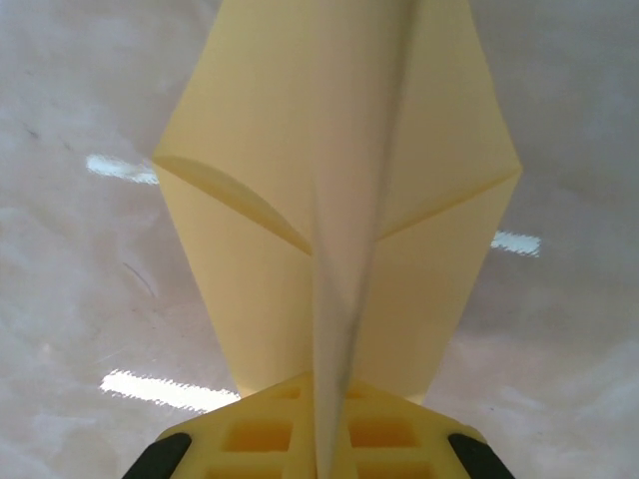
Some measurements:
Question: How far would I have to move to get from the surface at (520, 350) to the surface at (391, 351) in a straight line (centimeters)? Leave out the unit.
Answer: 3.7

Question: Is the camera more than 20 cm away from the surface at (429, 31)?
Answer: No.

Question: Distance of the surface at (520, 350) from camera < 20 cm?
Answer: Yes.

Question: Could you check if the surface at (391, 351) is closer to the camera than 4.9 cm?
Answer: No.

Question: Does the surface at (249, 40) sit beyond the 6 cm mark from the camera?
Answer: Yes.

